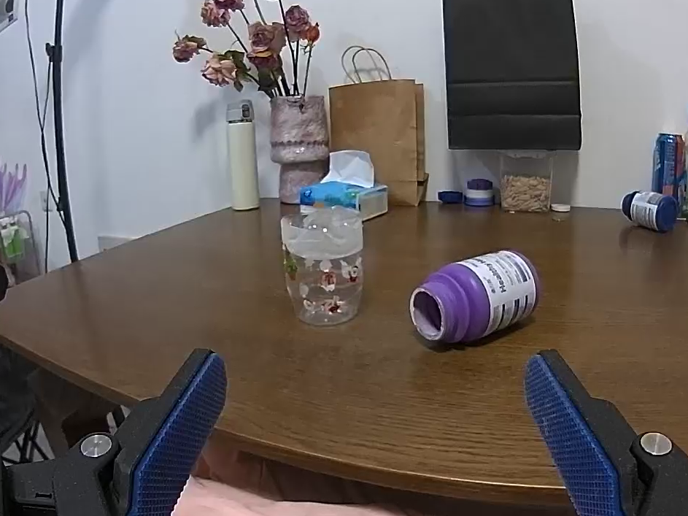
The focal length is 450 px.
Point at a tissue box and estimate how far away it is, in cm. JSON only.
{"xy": [323, 193], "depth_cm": 80.0}
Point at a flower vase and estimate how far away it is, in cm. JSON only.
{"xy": [299, 131], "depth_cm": 93.5}
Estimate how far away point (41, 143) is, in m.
1.44
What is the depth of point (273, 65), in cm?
86.3
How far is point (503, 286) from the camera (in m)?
0.33
